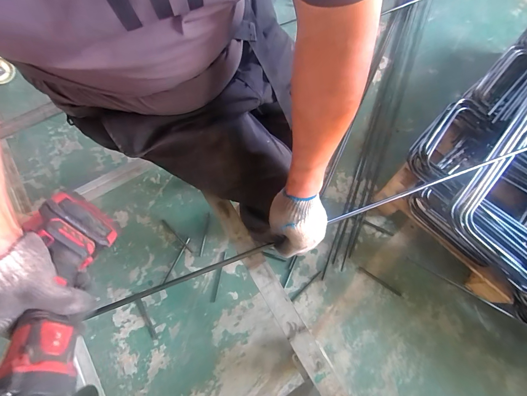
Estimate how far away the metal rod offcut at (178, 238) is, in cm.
106.9
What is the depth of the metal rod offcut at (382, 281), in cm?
102.3
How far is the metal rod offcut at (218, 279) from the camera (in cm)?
103.7
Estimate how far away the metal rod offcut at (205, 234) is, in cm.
108.1
